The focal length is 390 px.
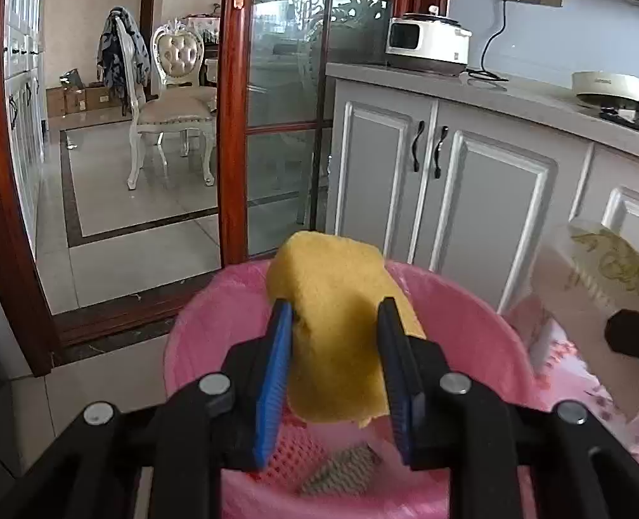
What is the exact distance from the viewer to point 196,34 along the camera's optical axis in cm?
301.2

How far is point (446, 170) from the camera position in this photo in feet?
2.847

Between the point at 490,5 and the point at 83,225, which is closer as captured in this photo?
the point at 490,5

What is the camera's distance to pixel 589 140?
571 millimetres

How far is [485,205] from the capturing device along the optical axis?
0.814 metres

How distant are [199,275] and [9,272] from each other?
792mm

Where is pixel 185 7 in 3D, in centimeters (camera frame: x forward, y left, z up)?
(375.5, 165.2, 293.6)

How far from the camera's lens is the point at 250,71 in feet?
3.618

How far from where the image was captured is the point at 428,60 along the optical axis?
3.403 ft

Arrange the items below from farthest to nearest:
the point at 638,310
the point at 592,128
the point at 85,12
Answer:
the point at 85,12 → the point at 592,128 → the point at 638,310

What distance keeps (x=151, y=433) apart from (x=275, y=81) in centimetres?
126.4

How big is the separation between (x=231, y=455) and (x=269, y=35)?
125.2cm

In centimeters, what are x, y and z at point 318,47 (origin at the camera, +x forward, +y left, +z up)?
(120.2, 0.9, 72.2)

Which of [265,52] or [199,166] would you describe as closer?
[265,52]

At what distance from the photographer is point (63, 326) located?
113.7cm

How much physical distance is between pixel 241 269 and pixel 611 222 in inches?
26.44

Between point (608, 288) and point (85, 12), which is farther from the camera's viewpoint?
point (85, 12)

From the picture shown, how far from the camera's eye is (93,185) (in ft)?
7.371

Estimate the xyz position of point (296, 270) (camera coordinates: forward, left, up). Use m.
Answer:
(0.129, 0.007, -0.004)

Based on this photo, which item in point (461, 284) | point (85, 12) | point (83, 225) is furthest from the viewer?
point (85, 12)

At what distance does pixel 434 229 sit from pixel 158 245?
126.2 cm

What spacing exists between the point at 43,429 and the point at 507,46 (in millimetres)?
1891

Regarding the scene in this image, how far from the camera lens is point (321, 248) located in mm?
139
